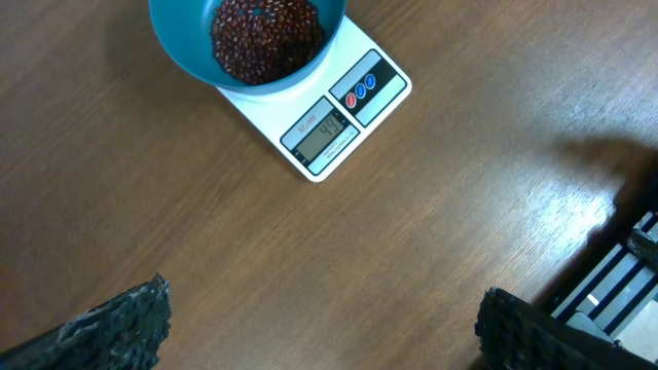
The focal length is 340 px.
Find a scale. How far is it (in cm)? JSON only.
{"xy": [316, 118], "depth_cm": 35.1}
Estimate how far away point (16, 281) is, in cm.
36.4
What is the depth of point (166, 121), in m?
0.376
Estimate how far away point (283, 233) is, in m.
0.362
